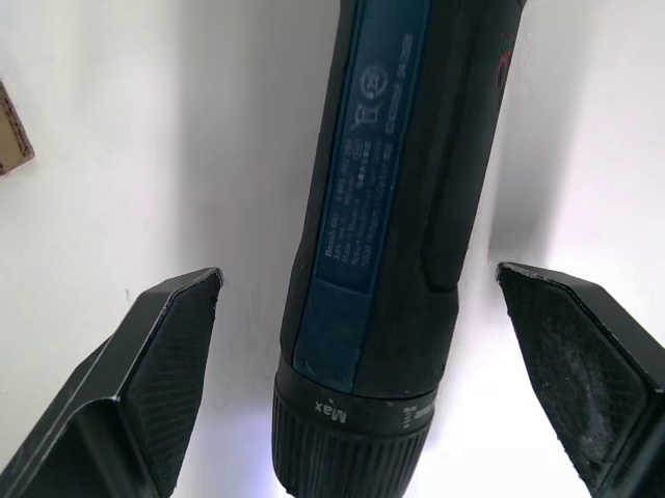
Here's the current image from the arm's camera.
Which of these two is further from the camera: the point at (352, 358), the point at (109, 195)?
point at (109, 195)
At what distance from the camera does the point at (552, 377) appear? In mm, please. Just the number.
81
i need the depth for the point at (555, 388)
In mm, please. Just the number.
80
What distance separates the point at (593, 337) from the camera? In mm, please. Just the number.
65
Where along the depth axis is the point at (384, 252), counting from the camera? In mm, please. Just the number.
78
